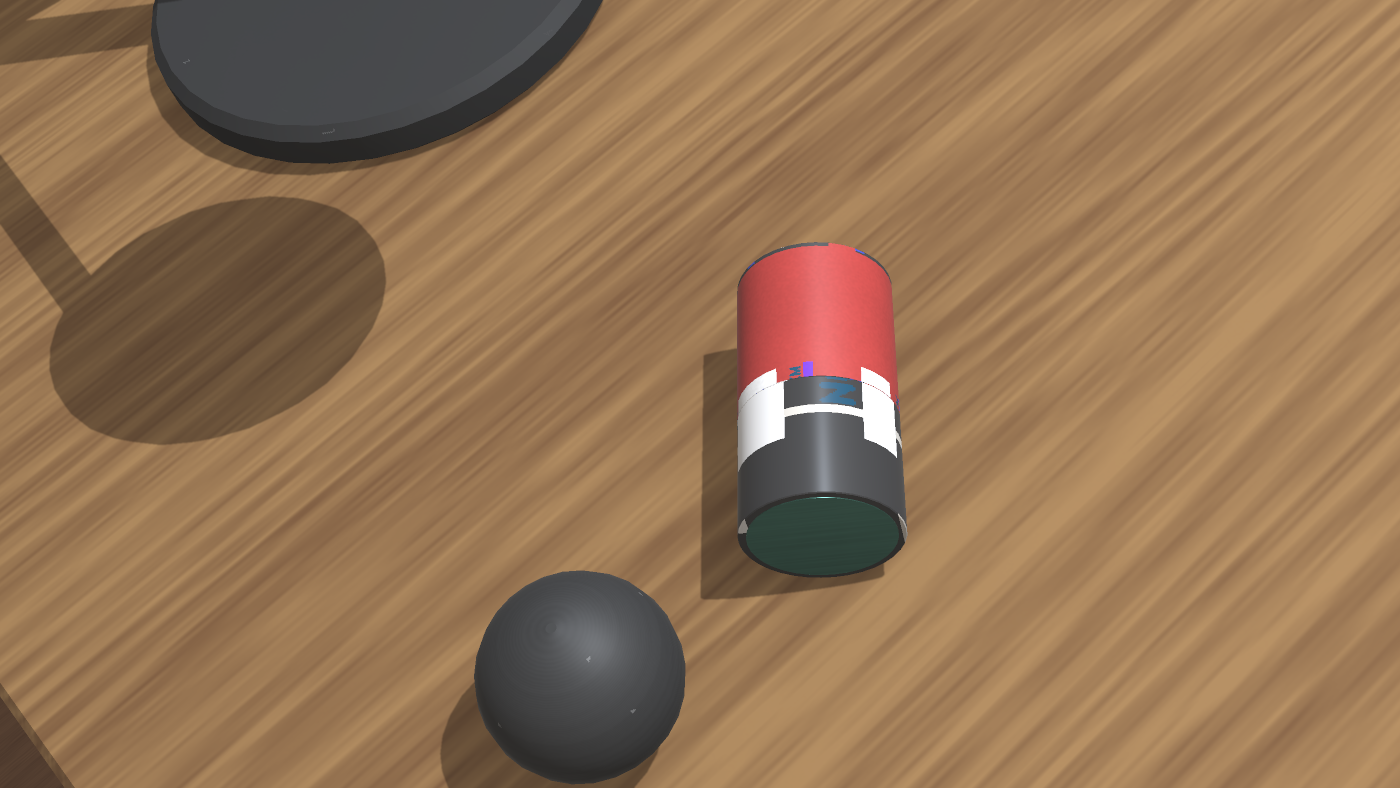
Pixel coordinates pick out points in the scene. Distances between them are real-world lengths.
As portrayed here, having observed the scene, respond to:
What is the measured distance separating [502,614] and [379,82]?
176 millimetres

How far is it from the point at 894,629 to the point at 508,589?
0.082m

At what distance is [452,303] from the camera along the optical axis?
1.407ft

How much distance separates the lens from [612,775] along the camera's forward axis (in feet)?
1.096

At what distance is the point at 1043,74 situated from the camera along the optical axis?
429 millimetres

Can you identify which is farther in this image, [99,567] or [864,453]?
[99,567]

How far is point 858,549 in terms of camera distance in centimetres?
35.5

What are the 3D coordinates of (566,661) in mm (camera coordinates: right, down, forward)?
(-24, 48, 323)

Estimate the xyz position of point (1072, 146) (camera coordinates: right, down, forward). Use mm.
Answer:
(85, -57, 415)

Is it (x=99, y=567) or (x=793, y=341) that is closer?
(x=793, y=341)

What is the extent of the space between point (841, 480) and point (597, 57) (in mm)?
171

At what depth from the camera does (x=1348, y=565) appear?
13.50 inches

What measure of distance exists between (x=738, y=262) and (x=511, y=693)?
131 mm

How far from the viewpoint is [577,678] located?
0.322 meters

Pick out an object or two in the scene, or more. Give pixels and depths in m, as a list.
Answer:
- ball (580, 677): 0.322 m

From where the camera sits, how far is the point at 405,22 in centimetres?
46.8

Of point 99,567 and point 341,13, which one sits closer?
point 99,567

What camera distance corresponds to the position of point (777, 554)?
0.357 m
